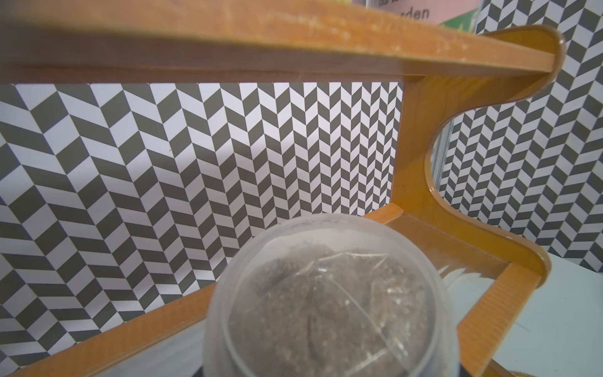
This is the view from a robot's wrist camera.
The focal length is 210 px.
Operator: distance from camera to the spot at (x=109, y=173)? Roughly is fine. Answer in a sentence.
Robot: The camera's distance to the spot at (x=109, y=173) comes out to 257 mm.
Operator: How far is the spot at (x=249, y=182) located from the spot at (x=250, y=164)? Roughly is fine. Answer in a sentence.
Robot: Between the spot at (x=249, y=182) and the spot at (x=250, y=164), the distance is 28 mm.
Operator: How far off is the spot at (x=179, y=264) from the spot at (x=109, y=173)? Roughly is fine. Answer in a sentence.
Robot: The Euclidean distance from the spot at (x=109, y=173) to the spot at (x=179, y=264) measures 155 mm.
